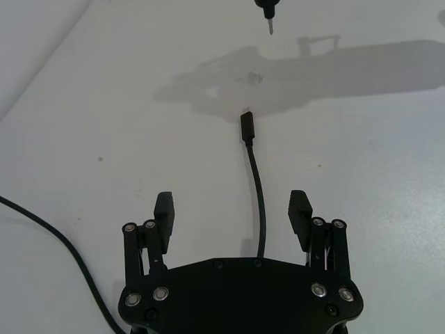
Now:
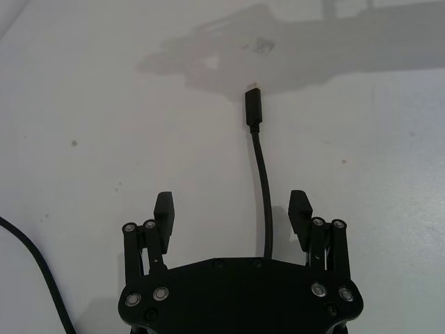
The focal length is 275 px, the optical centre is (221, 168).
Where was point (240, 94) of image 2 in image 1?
[237, 116]
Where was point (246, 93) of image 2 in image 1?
[241, 116]
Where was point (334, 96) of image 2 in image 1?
[310, 116]
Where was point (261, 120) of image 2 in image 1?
[253, 136]
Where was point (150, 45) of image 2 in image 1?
[162, 79]
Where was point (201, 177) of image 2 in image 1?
[207, 182]
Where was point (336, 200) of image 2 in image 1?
[314, 195]
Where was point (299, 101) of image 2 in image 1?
[283, 121]
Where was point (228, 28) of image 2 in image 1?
[225, 65]
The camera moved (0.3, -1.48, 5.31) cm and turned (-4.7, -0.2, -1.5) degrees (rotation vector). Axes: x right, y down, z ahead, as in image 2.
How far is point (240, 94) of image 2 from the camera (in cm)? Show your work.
In image 1: (237, 116)
Lens distortion: small
Without the rotation = (237, 116) rotated by (4.7, 0.2, 1.5) degrees = (240, 93)
Parallax in y = 93 - 94 = -1 px, too small to triangulate
Depth by eye ~ 22.5 cm
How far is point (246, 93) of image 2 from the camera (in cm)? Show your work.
In image 1: (241, 116)
Lens distortion: small
Without the rotation = (241, 116) rotated by (4.7, 0.2, 1.5) degrees = (244, 93)
Parallax in x = 244 - 246 = -2 px, too small to triangulate
Depth by eye ~ 22.0 cm
